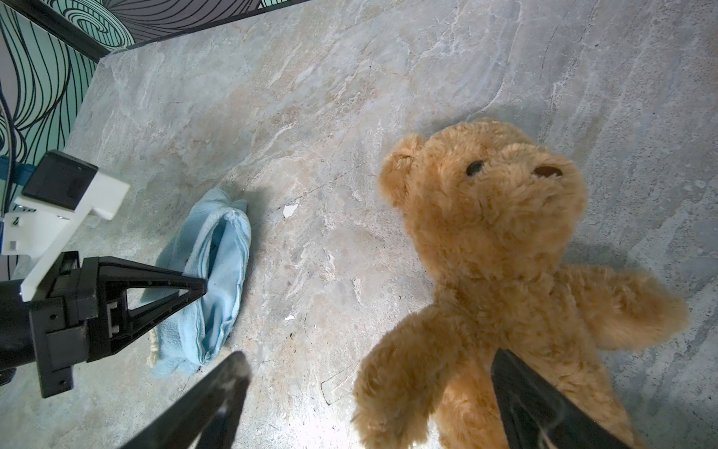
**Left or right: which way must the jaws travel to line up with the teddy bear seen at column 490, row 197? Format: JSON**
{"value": "right"}

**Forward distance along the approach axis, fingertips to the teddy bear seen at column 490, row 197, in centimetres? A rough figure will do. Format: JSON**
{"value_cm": 7}

